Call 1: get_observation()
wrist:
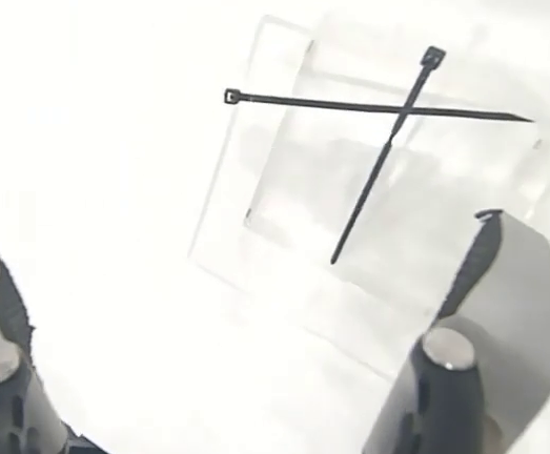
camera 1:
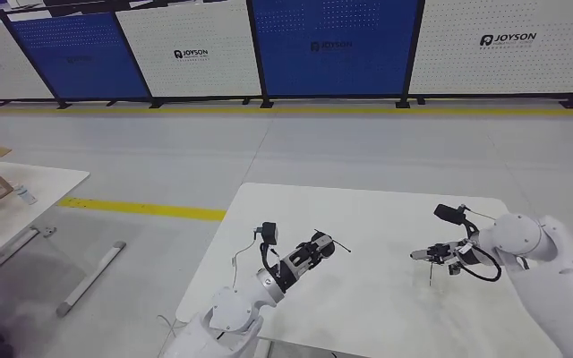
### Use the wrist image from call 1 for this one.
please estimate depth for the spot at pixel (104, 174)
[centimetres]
24.7 cm from the camera.

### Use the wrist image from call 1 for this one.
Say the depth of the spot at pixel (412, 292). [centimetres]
Its depth is about 19.1 cm.

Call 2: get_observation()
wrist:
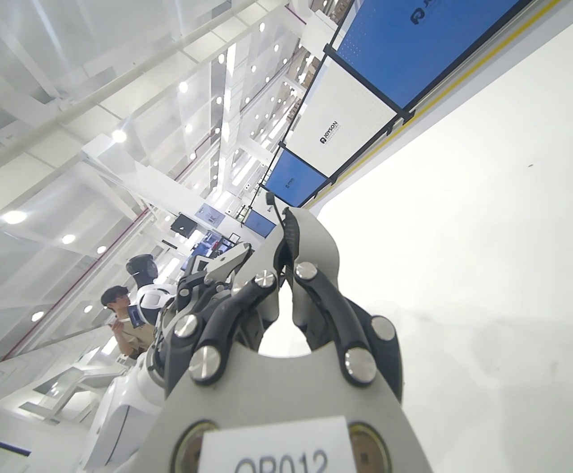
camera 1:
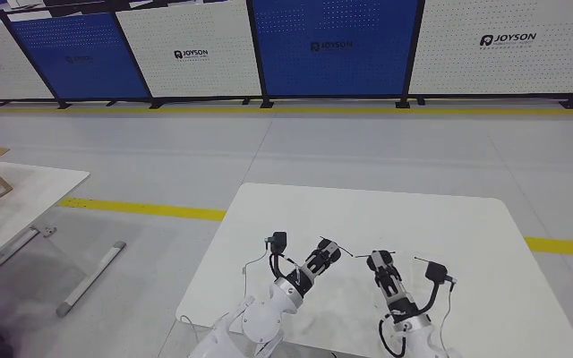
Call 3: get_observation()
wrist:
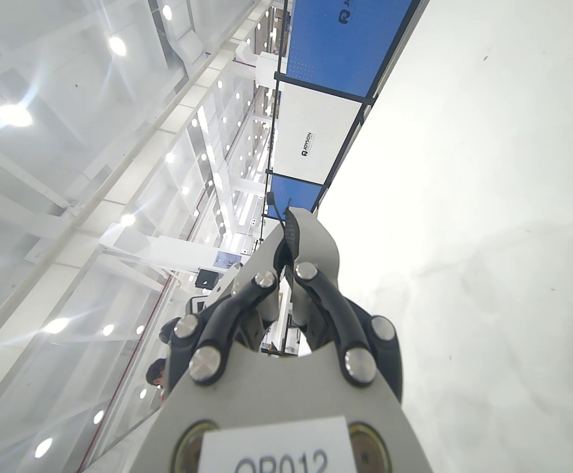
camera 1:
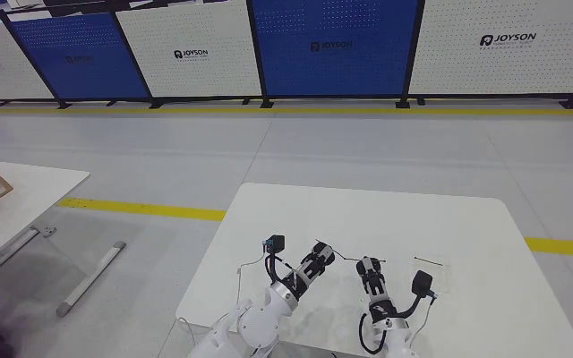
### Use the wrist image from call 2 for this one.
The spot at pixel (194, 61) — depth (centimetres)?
Around 318.4 cm.

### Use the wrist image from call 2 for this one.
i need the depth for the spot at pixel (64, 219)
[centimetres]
I'd say 317.6 cm.

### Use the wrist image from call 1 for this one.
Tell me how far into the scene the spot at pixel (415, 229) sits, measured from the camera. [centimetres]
Looks like 18.2 cm.

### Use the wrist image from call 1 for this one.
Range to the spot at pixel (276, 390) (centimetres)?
Maybe 23.7 cm.

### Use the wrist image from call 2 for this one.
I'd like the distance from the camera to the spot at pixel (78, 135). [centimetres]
251.8 cm or so.

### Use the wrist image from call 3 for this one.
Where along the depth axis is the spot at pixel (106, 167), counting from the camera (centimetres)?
About 315.4 cm.

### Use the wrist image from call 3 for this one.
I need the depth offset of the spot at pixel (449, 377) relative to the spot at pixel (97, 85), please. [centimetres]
Estimated -265.1 cm.

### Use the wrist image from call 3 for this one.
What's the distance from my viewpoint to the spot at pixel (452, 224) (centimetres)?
It's 16.5 cm away.

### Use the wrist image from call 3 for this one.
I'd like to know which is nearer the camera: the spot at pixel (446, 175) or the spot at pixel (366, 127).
the spot at pixel (446, 175)

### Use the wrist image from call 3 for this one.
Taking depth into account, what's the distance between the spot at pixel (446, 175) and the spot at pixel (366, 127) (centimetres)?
That's roughly 29.3 cm.

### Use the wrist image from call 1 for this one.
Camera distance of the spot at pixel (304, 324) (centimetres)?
Roughly 21.8 cm.

